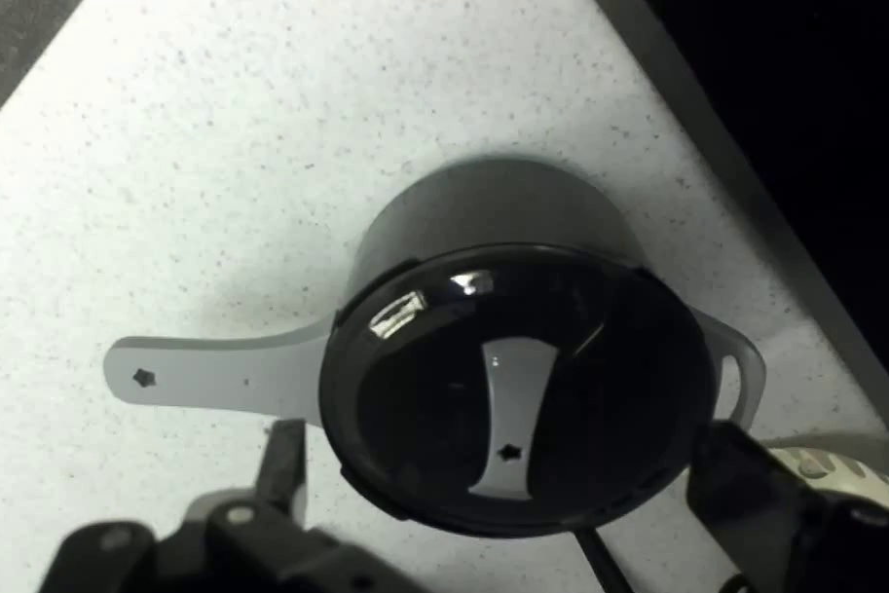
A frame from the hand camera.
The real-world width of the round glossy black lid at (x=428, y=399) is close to 111 mm.
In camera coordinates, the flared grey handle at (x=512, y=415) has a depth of 198 mm.
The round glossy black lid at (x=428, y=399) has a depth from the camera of 201 mm.
